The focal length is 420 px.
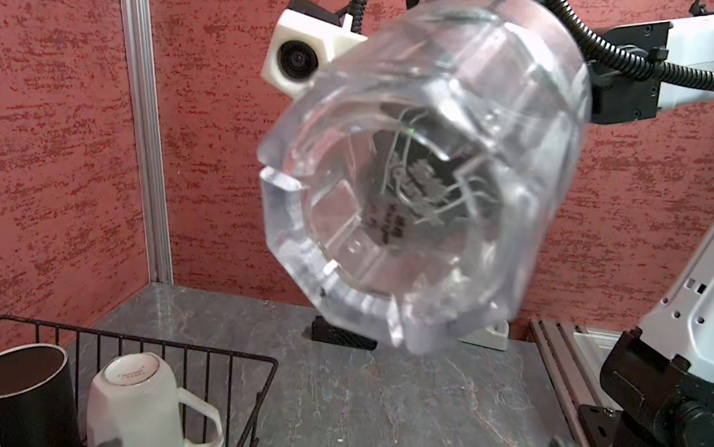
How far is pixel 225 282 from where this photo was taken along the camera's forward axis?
858 mm

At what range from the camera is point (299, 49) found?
211 mm

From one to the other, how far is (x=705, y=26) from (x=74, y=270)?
790mm

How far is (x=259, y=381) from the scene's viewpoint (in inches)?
22.53

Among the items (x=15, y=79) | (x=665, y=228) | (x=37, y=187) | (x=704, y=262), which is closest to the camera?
(x=704, y=262)

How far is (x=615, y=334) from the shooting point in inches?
29.24

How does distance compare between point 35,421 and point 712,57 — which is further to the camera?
point 35,421

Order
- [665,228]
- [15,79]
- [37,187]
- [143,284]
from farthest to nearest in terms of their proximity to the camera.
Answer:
1. [143,284]
2. [665,228]
3. [37,187]
4. [15,79]

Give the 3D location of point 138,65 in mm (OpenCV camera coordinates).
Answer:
(-394, -265, 731)

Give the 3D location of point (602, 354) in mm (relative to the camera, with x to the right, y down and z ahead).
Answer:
(384, 193, 687)

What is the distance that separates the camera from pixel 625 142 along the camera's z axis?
670 mm

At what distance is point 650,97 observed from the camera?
0.884ft

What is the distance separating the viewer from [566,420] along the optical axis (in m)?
0.55

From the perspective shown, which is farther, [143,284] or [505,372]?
[143,284]

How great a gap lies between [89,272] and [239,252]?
26.3 centimetres

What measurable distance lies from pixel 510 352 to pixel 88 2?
0.83 metres

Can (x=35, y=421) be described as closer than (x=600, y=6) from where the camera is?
Yes

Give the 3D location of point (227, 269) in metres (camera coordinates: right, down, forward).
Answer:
(-0.268, 0.089, 0.849)

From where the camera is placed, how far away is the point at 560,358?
0.67 metres

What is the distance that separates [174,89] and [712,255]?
79.4cm

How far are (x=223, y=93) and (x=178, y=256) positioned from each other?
333 mm

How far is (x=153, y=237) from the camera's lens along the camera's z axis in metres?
0.83

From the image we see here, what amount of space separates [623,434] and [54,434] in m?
0.56
